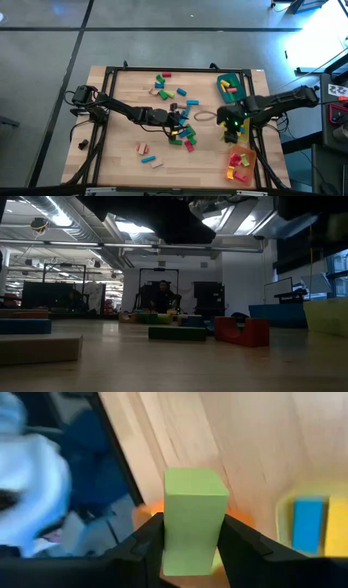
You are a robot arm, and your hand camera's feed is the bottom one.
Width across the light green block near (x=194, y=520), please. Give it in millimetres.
Roughly 29mm.
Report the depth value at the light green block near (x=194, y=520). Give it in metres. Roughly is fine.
Roughly 0.09m.
